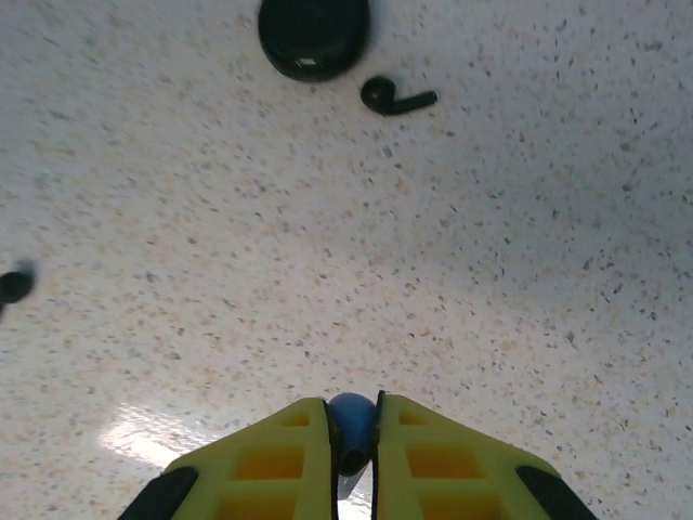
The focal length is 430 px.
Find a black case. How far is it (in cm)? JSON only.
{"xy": [314, 33], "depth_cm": 17.4}
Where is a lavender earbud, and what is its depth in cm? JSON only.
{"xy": [351, 415], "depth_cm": 8.5}
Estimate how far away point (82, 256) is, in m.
0.20
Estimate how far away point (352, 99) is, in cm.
19.0
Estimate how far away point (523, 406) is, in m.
0.18
